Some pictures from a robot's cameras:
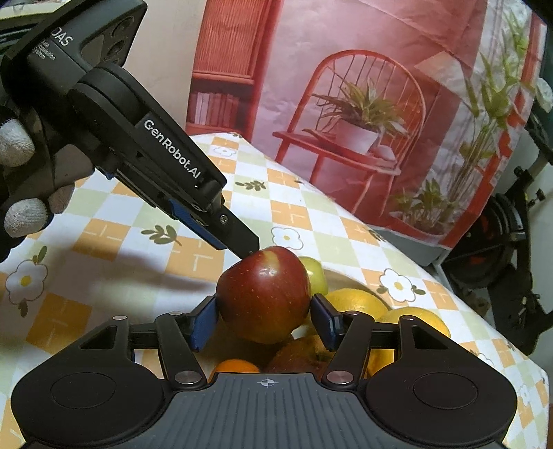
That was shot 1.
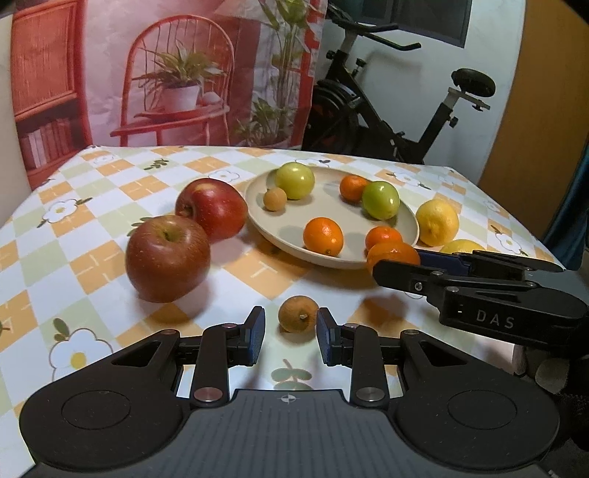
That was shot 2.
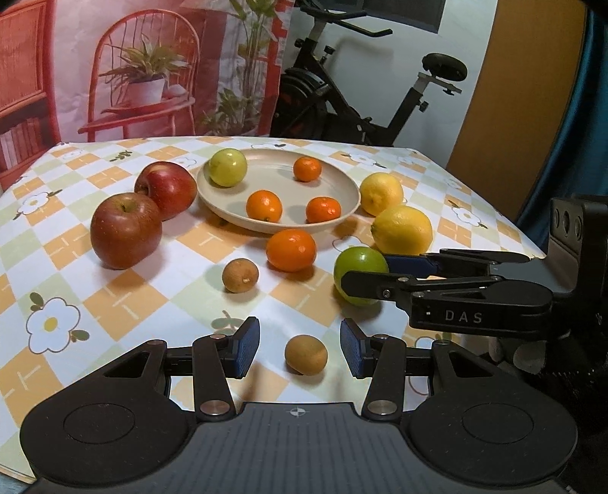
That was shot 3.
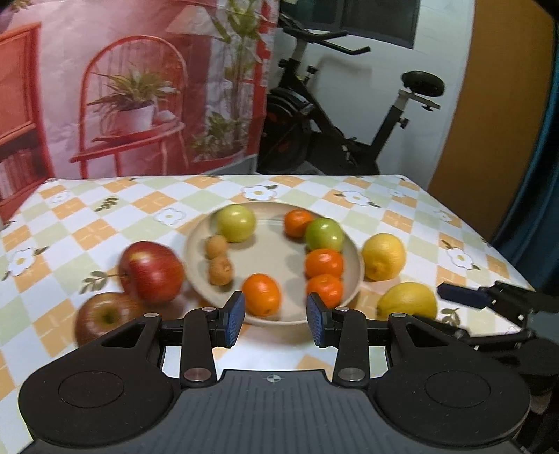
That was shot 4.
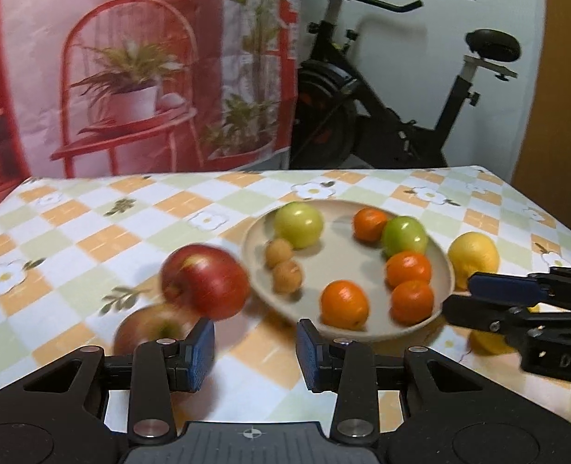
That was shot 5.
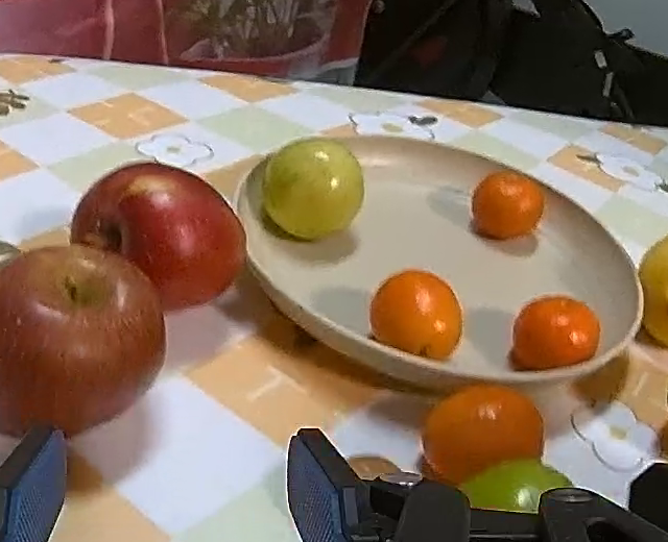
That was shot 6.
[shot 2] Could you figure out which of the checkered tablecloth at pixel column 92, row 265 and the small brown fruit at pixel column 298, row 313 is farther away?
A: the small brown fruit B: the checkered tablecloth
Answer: B
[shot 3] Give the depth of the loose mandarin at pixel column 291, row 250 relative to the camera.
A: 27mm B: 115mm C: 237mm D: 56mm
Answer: C
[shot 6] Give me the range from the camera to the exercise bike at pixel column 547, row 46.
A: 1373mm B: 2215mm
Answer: A
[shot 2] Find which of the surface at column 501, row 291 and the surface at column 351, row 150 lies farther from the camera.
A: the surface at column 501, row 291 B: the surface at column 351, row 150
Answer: B
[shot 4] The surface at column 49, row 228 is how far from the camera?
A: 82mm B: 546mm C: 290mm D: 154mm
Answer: C
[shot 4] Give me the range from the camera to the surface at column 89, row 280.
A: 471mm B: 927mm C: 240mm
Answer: C
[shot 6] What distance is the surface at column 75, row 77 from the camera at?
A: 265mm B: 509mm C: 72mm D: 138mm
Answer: B
